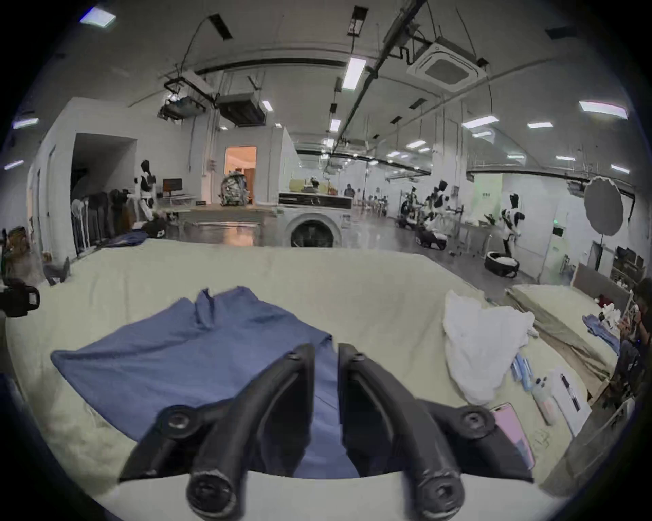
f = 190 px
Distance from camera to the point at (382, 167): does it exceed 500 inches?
Nope.
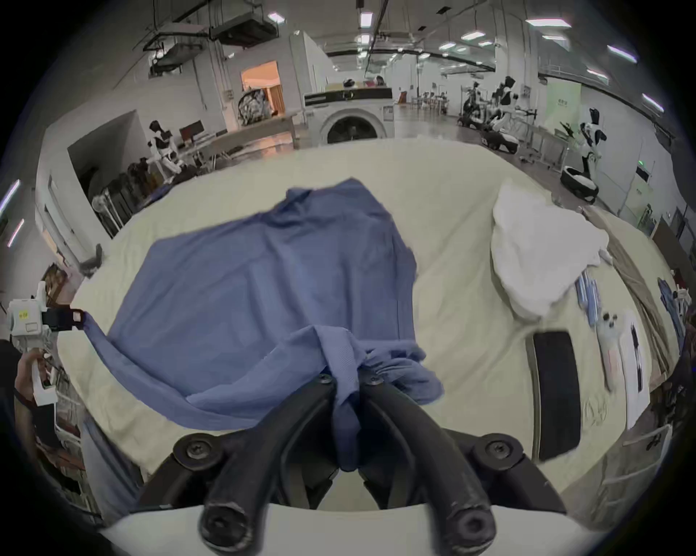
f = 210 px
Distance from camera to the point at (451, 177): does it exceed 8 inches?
Yep.
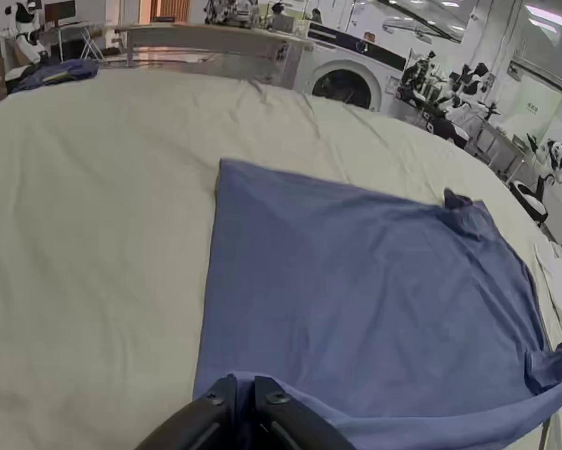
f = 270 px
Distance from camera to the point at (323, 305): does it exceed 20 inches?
Nope.
